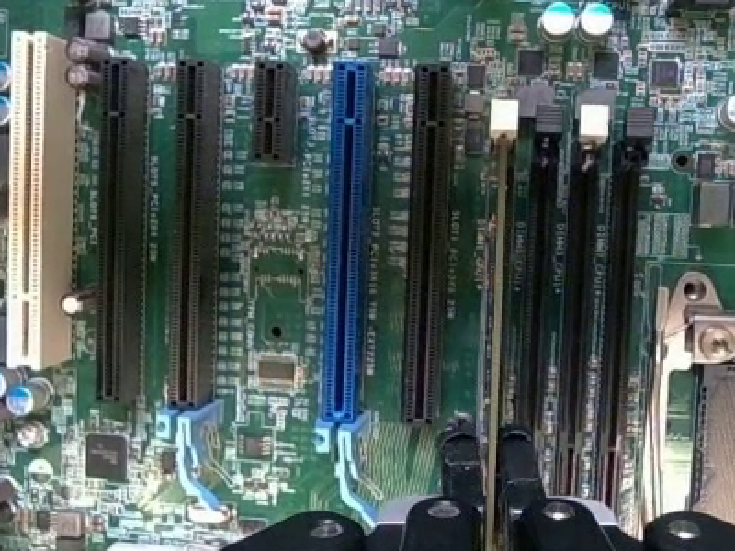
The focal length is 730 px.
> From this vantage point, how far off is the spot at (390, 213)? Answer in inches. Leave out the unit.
7.4
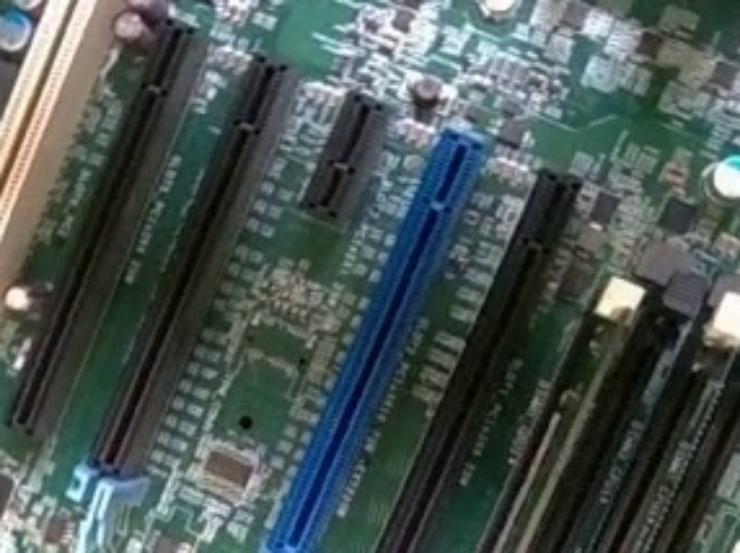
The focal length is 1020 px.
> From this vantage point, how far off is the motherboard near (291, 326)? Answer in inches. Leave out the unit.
8.3
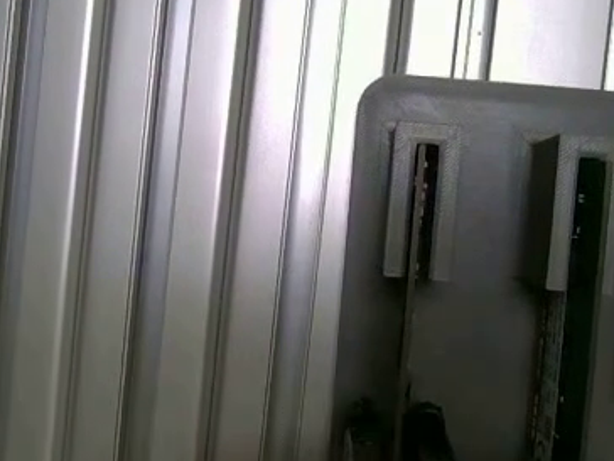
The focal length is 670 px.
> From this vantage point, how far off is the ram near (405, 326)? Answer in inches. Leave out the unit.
6.0
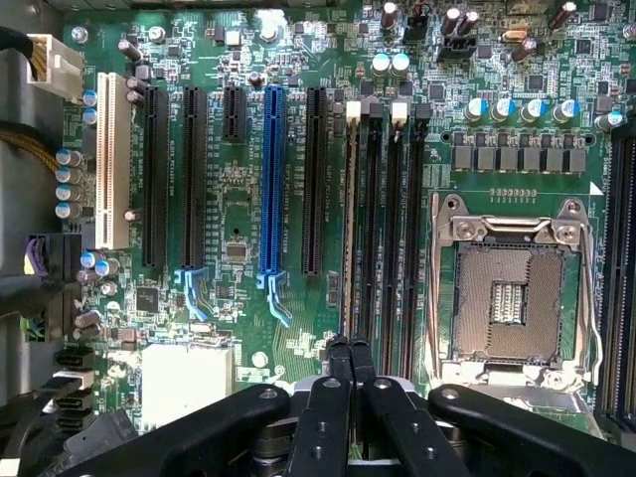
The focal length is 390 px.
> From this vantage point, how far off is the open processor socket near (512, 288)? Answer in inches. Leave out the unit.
7.3
